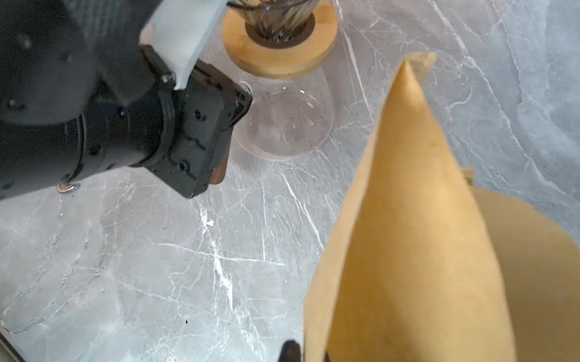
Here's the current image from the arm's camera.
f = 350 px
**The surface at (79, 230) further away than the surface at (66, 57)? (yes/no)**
Yes

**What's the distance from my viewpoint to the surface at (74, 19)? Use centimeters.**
About 8.9 centimetres

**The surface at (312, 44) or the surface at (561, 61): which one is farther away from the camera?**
The surface at (561, 61)

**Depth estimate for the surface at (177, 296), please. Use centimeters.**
About 36.2 centimetres

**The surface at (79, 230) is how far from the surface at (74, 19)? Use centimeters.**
About 37.7 centimetres

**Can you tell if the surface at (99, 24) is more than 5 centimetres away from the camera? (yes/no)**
Yes

